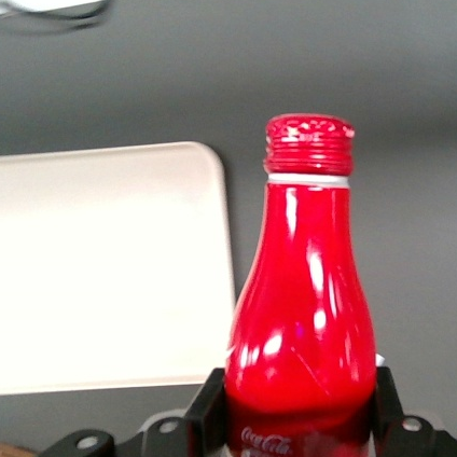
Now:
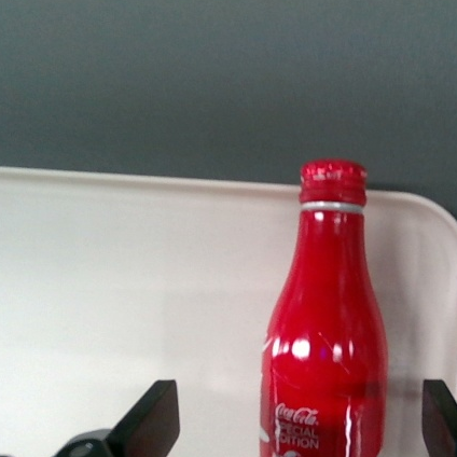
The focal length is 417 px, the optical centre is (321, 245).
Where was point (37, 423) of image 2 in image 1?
[29, 286]
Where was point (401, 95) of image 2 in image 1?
[178, 95]
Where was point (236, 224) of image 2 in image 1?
[112, 168]
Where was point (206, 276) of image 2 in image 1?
[102, 196]
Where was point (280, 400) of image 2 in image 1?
moved
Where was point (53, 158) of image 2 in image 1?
out of view
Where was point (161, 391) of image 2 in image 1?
on the gripper
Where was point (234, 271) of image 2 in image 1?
[116, 191]
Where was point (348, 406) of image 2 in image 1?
moved
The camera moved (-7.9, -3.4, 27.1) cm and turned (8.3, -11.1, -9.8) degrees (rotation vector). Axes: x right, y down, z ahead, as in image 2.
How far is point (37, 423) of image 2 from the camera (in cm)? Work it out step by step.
Match in image 1: (29, 286)
Lens distortion: too large to triangulate
Estimated depth ≈ 23.5 cm
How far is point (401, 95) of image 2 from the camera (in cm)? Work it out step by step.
Match in image 1: (178, 95)
Lens distortion: small
With the camera's turn undone = (178, 95) rotated by (-8.3, 11.1, 9.8) degrees = (287, 151)
Parallax in x = 287 - 401 = -114 px
Pixels from centre = 287 - 321 = -34 px
Depth = (focal length × move right - pixels from centre × move ahead) / parallax = (417 × (-7.9) - (-34) × 27.1) / (-114) = (-3294.3 - (-921.4)) / (-114) = -2372.9 / (-114) = 20.8 cm
